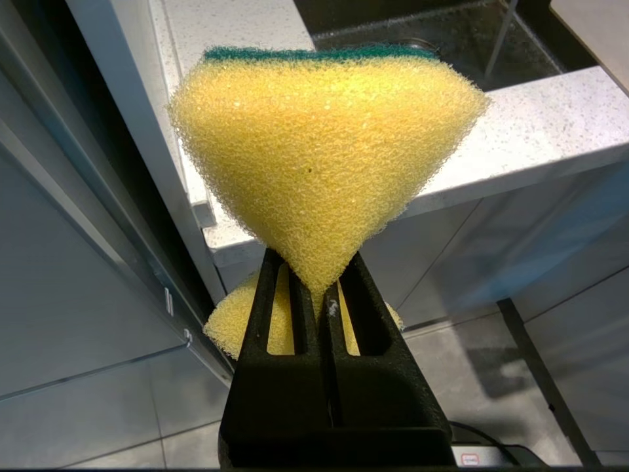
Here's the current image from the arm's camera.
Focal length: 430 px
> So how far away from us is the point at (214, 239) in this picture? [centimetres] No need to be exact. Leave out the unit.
37
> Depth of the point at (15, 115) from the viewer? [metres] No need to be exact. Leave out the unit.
0.18
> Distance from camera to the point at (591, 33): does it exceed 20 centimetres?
yes
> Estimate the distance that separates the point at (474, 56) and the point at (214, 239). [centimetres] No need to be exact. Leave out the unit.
65
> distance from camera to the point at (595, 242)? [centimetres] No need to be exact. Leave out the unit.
86
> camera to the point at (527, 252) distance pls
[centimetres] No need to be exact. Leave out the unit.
79
